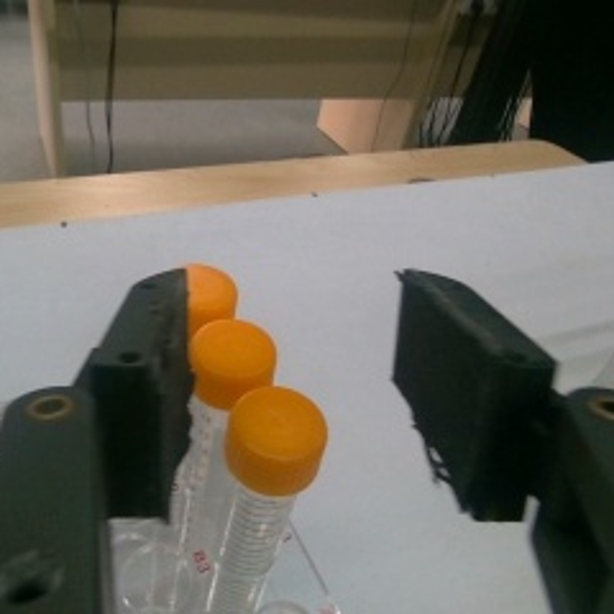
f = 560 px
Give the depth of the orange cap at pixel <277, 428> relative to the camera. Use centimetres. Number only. 11.2
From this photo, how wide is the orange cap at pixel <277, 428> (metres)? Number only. 0.019
